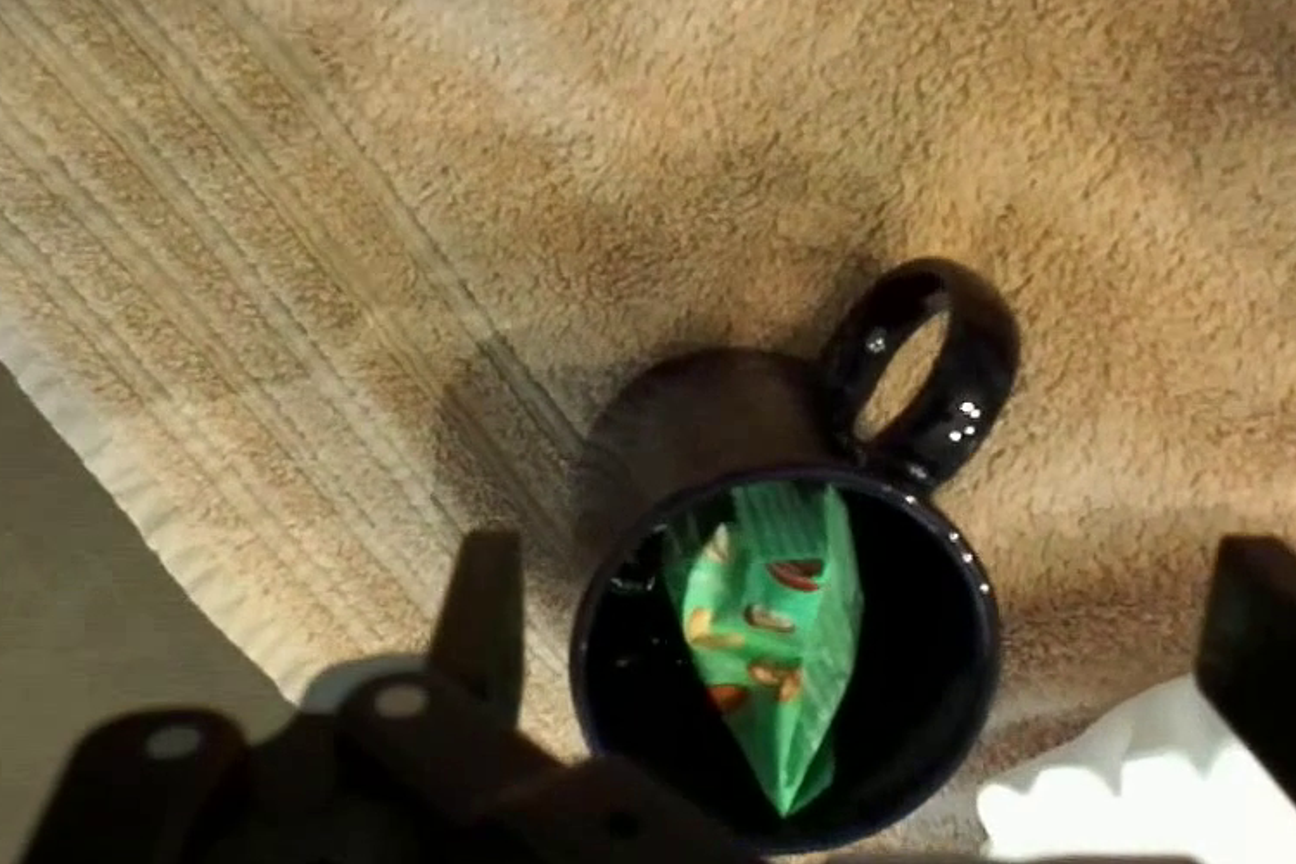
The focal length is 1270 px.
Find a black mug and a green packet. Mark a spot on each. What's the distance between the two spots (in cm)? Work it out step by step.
Black mug: pixel (736, 415), depth ≈ 26.5 cm
Green packet: pixel (759, 553), depth ≈ 25.3 cm
Difference across the image ≈ 2.8 cm
Depth difference = 26.5 − 25.3 = 1.2 cm
Distance = √(difference across the image² + depth difference²) = √(2.8² + 1.2²) = 3.0 cm
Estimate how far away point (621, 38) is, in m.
0.29
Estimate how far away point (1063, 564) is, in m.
0.34
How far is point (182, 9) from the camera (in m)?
0.29
